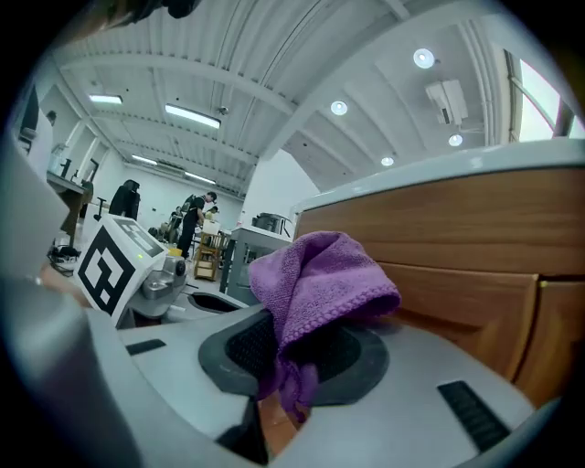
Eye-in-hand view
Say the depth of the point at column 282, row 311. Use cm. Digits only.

8

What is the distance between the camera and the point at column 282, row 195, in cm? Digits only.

381

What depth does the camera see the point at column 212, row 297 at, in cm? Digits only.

14

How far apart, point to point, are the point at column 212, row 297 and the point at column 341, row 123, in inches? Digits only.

240

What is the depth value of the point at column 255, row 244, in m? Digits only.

0.89

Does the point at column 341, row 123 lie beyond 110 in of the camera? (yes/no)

yes

